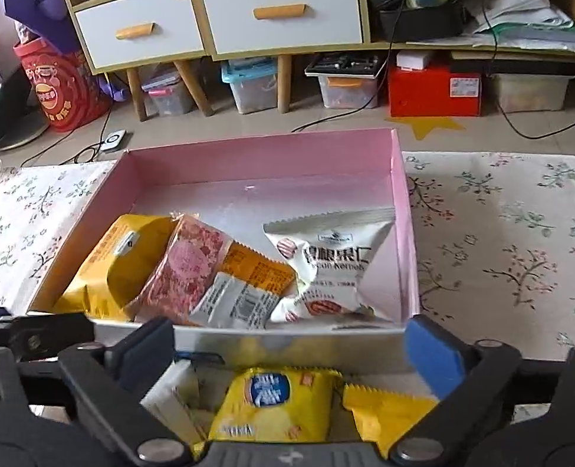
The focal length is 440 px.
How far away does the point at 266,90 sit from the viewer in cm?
114.6

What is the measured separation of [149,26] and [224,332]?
101.9 cm

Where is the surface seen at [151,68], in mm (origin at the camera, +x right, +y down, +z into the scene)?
(-402, -483, 1187)

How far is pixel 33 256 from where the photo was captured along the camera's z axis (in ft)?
1.275

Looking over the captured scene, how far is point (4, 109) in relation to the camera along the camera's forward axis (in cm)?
130.7

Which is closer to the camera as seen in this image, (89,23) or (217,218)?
(217,218)

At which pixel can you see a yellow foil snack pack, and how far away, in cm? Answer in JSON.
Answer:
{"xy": [273, 406], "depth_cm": 20.5}

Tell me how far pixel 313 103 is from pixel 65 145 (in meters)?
0.809

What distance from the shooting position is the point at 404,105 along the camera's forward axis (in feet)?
3.388

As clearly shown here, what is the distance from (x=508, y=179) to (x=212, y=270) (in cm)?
26.1

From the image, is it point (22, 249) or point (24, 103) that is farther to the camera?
point (24, 103)

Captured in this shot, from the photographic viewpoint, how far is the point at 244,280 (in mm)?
289

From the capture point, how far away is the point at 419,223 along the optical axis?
334 millimetres

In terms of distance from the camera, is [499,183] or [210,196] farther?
[210,196]

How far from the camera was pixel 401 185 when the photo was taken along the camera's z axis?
30.6cm

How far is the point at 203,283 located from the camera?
0.289 meters

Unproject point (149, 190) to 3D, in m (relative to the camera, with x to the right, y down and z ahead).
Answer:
(-0.136, -0.041, 0.416)

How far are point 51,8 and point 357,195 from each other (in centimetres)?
119.8
